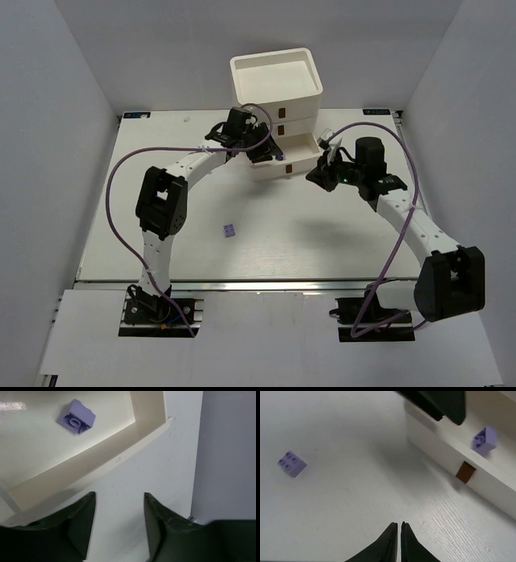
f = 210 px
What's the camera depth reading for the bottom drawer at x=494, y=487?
11.4 in
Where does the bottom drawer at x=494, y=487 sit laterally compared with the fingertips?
4.9 in to the right
